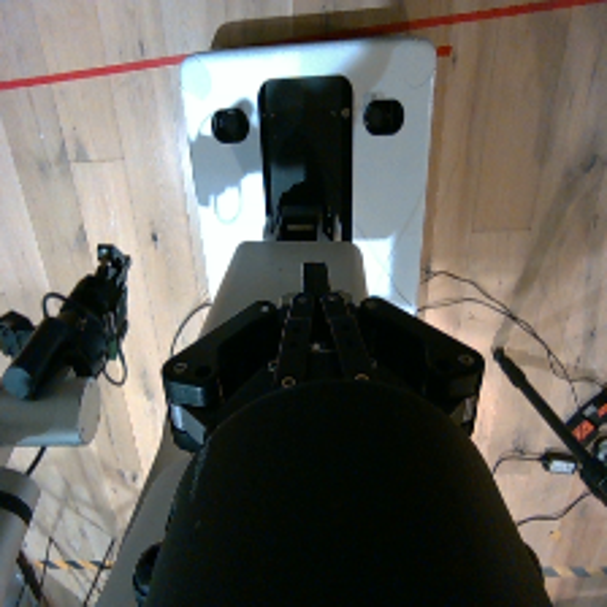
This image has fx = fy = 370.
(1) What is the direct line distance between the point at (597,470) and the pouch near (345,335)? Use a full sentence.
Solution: I don't see the pouch anywhere in the frame.
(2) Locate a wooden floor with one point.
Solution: (96,191)
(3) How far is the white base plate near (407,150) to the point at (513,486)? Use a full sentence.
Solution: As the crow flies, the white base plate near (407,150) to the point at (513,486) is 1.027 metres.
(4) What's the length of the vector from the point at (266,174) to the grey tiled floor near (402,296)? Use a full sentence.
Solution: I can't find the grey tiled floor in this picture.
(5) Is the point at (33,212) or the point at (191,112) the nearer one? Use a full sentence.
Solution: Out of the point at (33,212) and the point at (191,112), closest to the camera is the point at (191,112).
